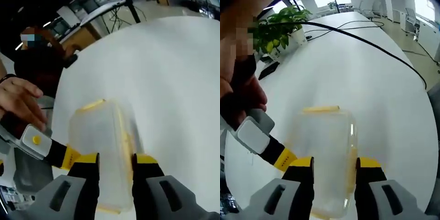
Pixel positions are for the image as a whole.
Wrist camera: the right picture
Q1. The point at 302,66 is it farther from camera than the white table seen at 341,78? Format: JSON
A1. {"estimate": true}

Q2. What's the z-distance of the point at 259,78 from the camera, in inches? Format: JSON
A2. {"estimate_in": 18.7}

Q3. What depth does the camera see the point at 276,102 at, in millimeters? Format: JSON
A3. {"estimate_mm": 303}

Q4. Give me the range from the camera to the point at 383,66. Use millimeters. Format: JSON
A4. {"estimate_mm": 239}

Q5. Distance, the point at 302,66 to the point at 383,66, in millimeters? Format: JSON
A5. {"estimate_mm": 296}

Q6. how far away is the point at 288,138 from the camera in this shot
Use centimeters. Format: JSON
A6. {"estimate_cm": 22.7}

